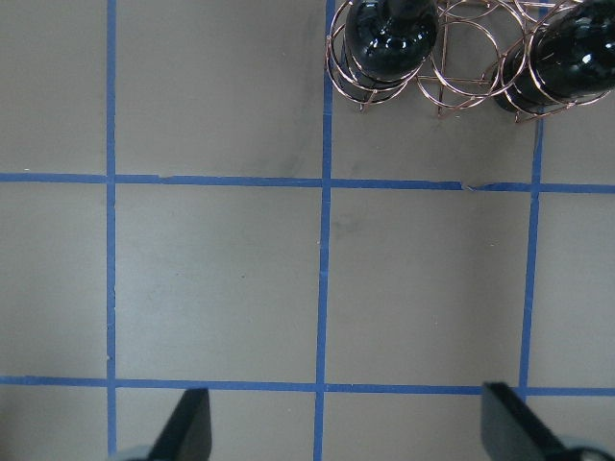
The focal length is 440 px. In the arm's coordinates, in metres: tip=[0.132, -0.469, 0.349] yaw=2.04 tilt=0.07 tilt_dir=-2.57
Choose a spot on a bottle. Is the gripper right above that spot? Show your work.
Bottle: pixel (389, 34)
Spot straight below the gripper: (323, 275)
Offset right in the picture ≈ 0.046 m
Offset up in the picture ≈ 0.195 m
Picture right, in the arm's axes = (cos(yaw), sin(yaw)) = (cos(2.04), sin(2.04)) = (-0.452, 0.892)
Picture up, in the arm's axes = (-sin(yaw), cos(yaw)) = (-0.892, -0.452)
Move = offset right × picture right + offset up × picture up = 0.046 × (-0.452, 0.892) + 0.195 × (-0.892, -0.452) = (-0.195, -0.047) m
Target = tip + move = (0.132, -0.469) + (-0.195, -0.047) = (-0.063, -0.516) m
Length of the move = √((-0.195)² + (-0.047)²) = 0.201 m
Lined up (within 0.02 m)? 0.201 ≥ 0.02, so no
